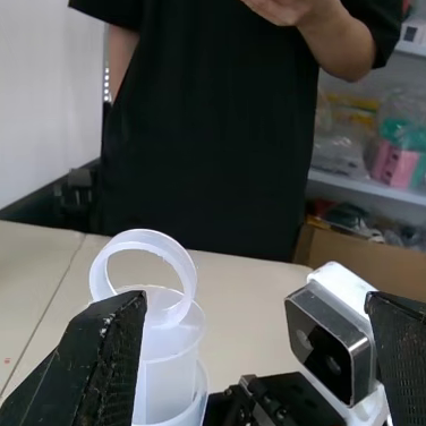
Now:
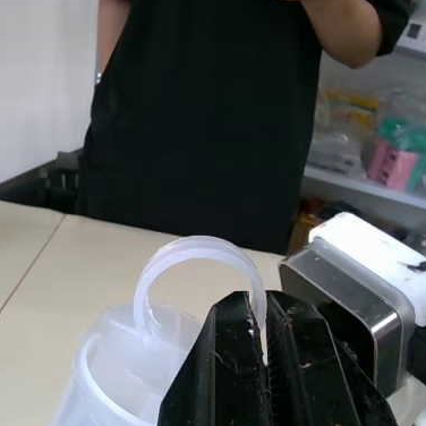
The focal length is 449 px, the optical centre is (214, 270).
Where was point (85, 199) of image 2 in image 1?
[102, 219]
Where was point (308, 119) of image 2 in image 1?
[309, 133]
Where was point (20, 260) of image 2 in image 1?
[49, 280]
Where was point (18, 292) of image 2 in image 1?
[50, 311]
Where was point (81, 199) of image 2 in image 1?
[97, 218]
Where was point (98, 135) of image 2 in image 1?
[112, 158]
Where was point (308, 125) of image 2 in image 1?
[309, 138]
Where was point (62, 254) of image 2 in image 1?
[86, 272]
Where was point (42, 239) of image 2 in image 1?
[66, 259]
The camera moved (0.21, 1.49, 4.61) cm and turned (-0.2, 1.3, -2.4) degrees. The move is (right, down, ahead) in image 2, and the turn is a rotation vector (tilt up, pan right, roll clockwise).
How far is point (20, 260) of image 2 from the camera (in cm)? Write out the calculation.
Match in image 1: (49, 280)
Lens distortion: small
With the camera's turn undone = (49, 280) rotated by (0.2, -1.3, 2.4) degrees = (37, 271)
Parallax in x = 37 − 20 = 17 px
Pixels from centre = 37 − 214 = -177 px
Depth = (focal length × move right − pixels from centre × move ahead) / parallax = (449 × 0.21 − (-177) × 4.61) / 17 = (94.29 − (-815.97)) / 17 = 910.26 / 17 = 53.5 cm
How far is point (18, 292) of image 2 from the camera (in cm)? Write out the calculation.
Match in image 1: (50, 311)
Lens distortion: small
With the camera's turn undone = (50, 311) rotated by (0.2, -1.3, 2.4) degrees = (37, 303)
Parallax in x = 37 − 18 = 19 px
Pixels from centre = 37 − 214 = -177 px
Depth = (focal length × move right − pixels from centre × move ahead) / parallax = (449 × 0.21 − (-177) × 4.61) / 19 = (94.29 − (-815.97)) / 19 = 910.26 / 19 = 47.9 cm
